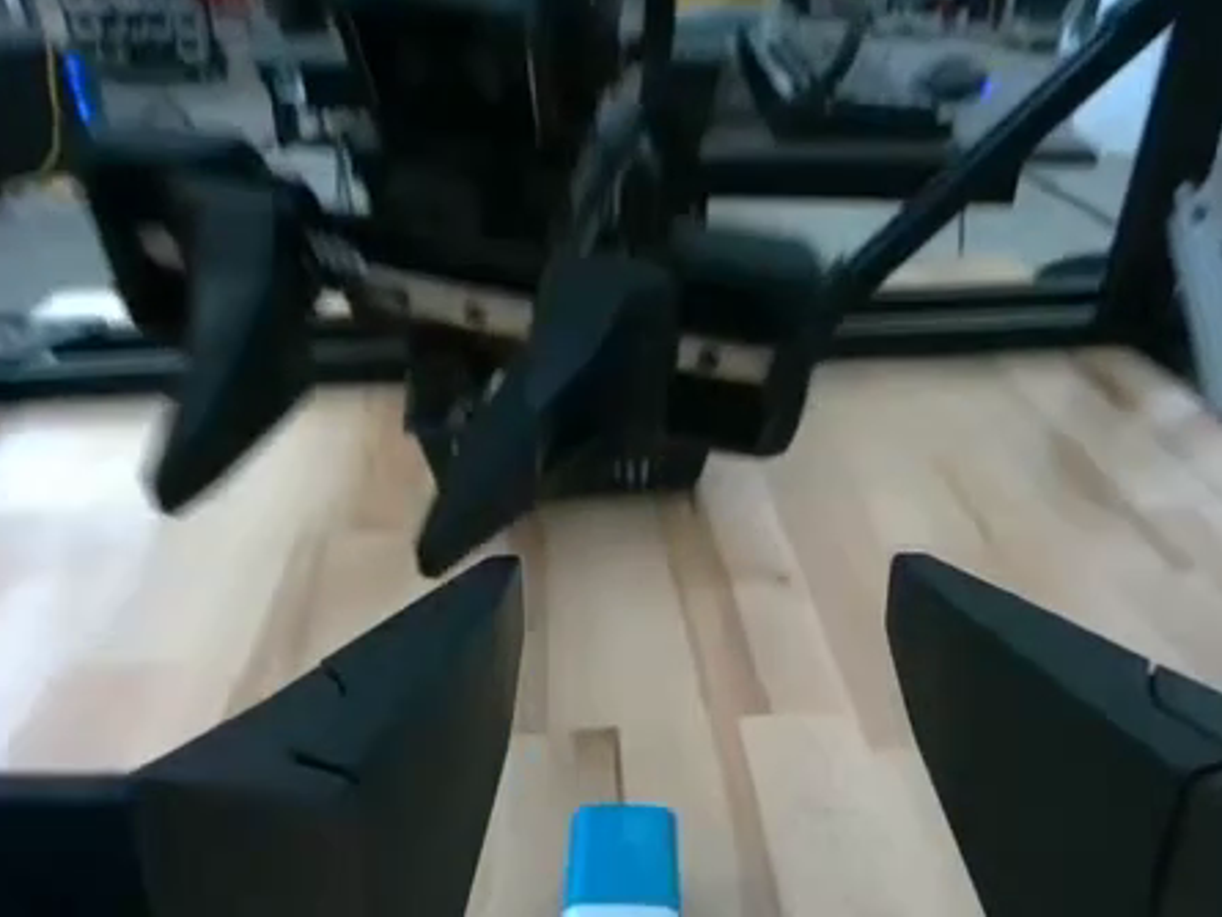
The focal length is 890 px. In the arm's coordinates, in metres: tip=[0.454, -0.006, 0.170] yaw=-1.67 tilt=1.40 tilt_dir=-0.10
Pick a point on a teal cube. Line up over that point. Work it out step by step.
Teal cube: pixel (624, 857)
Spot straight below the gripper: below the image
Offset right in the image: about -0.015 m
Offset up in the image: about 0.066 m
Image right, in the arm's axes = (cos(yaw), sin(yaw)) = (cos(-1.67), sin(-1.67)) = (-0.099, -0.995)
Image up, in the arm's axes = (-sin(yaw), cos(yaw)) = (0.995, -0.099)
Move = offset right * image right + offset up * image up = -0.015 * (-0.099, -0.995) + 0.066 * (0.995, -0.099) = (0.067, 0.008) m
Goal = tip + move = (0.454, -0.006) + (0.067, 0.008) = (0.521, 0.002) m
Distance to move = sqrt(0.067^2 + 0.008^2) = 0.067 m
Already lined up (within 0.02 m)? 0.067 >= 0.02, so no
